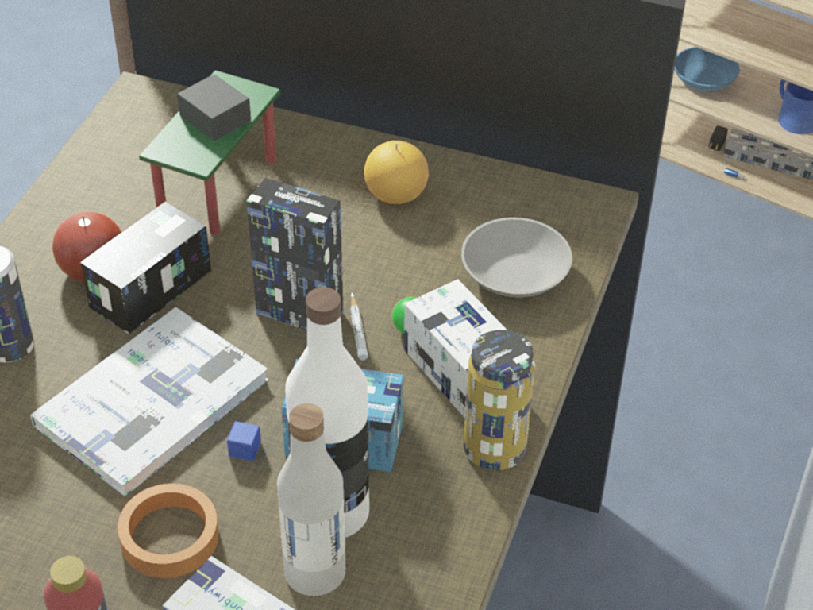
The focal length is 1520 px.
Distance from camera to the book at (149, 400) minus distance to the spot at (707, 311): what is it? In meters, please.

-1.13

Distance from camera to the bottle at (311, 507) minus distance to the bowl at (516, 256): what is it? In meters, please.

-0.43

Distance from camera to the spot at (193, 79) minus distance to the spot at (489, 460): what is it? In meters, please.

0.52

